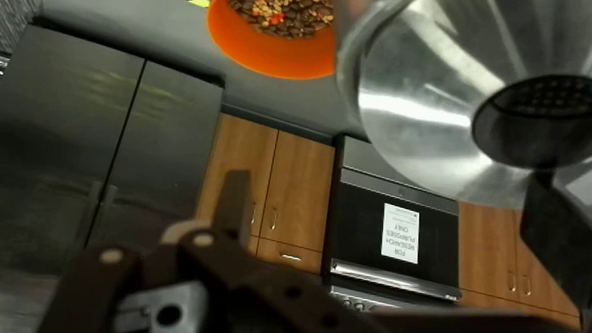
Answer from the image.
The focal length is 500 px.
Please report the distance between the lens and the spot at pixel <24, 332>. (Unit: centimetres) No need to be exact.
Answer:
183 centimetres
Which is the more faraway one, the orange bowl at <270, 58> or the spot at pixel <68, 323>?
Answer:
The orange bowl at <270, 58>
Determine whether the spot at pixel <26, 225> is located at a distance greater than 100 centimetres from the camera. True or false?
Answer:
True
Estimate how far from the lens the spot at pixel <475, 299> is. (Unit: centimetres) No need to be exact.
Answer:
324 centimetres
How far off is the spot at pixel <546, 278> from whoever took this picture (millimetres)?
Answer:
3504 millimetres
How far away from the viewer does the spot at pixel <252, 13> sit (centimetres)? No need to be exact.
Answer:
42 centimetres
